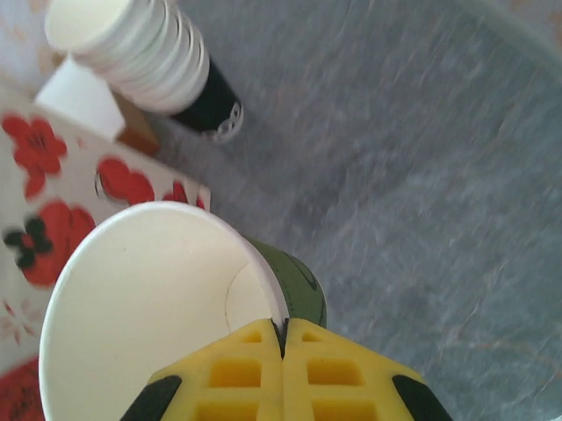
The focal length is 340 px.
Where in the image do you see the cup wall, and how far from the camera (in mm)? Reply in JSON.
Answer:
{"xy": [149, 307], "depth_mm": 145}

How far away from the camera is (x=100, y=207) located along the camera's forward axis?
0.788 feet

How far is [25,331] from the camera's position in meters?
0.184

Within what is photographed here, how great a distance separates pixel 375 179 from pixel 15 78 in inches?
21.93

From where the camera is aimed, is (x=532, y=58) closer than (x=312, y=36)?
Yes

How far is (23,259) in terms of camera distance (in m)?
0.188

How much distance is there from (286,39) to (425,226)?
279mm

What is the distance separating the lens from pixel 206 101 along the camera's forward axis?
0.336m

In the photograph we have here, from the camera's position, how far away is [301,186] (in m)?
0.362

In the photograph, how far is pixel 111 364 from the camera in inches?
5.12

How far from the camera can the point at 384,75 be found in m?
0.360

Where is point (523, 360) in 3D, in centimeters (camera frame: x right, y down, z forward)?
(18.3, 11.7, 26.0)

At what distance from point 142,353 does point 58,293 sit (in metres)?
0.045

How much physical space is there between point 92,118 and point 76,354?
0.393m

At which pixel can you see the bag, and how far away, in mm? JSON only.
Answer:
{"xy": [35, 202], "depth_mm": 199}

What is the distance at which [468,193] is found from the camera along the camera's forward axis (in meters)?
0.303

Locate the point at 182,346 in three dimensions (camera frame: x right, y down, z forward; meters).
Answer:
(-0.047, 0.063, 0.156)

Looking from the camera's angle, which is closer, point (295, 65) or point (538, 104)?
point (538, 104)

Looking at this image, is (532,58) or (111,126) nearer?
(532,58)
